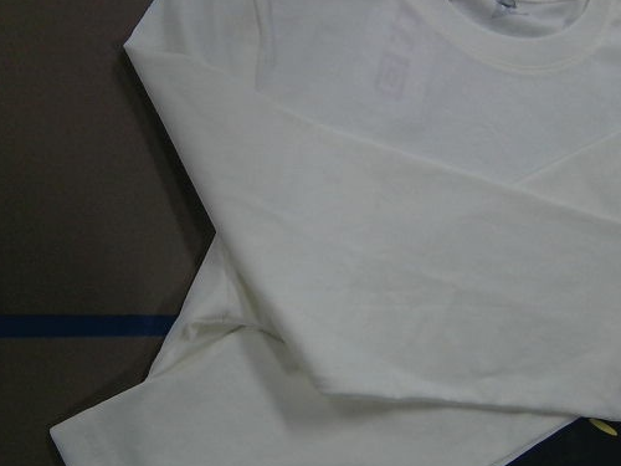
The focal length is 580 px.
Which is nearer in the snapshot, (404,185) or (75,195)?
(75,195)

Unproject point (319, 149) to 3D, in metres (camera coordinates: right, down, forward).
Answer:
(0.005, -0.047, 0.325)

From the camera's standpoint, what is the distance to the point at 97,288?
0.265 meters

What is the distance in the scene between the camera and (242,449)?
0.888 ft

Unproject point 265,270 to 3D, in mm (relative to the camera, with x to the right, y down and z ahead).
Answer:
(-23, 19, 296)

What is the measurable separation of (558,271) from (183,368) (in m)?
0.237

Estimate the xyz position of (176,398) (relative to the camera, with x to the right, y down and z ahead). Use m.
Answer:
(-0.062, 0.077, 0.265)

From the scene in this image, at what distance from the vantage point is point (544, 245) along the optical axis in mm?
364

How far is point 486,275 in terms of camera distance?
344 mm

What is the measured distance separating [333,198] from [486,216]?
0.331 ft

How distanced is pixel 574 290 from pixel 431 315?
0.345ft

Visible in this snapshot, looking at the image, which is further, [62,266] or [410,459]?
[410,459]

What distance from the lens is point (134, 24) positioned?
30.5 cm

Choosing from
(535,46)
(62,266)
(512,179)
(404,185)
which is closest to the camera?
(62,266)

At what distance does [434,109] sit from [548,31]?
124 mm

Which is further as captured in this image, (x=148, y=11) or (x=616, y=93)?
(x=616, y=93)

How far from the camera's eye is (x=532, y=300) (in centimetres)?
35.0

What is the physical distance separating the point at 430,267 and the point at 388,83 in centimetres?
11.5

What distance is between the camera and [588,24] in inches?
16.88

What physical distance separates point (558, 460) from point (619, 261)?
0.137m

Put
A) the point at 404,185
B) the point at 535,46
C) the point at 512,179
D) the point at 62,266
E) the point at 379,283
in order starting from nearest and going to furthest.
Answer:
the point at 62,266
the point at 379,283
the point at 404,185
the point at 512,179
the point at 535,46

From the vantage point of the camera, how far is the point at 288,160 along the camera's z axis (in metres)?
0.316

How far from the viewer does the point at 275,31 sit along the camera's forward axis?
33.4 centimetres
